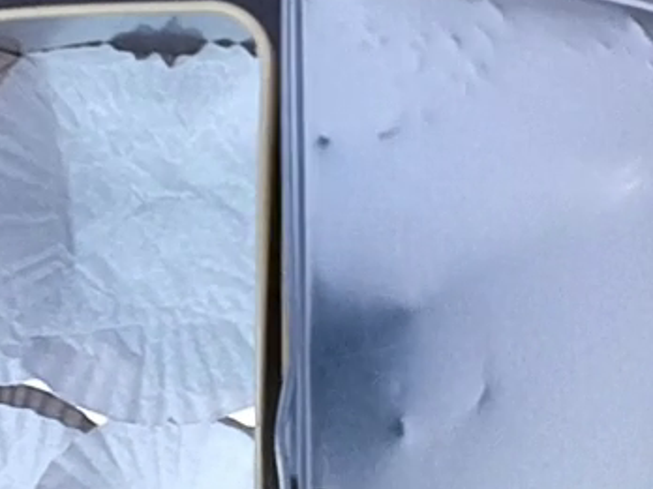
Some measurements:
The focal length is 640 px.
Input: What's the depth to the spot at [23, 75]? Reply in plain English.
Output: About 13.7 cm from the camera.
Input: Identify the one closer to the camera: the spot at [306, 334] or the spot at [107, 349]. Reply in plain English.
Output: Going with the spot at [306, 334].
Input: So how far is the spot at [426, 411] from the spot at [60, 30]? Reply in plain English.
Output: Just about 11.4 cm.
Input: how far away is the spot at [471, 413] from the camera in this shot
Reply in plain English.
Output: Somewhere near 13.2 cm.
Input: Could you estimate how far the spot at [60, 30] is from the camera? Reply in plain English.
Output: Around 12.6 cm.
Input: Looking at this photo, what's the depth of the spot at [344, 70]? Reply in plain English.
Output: It's 12.9 cm away.
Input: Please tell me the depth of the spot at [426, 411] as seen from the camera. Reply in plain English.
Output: 13.0 cm from the camera.
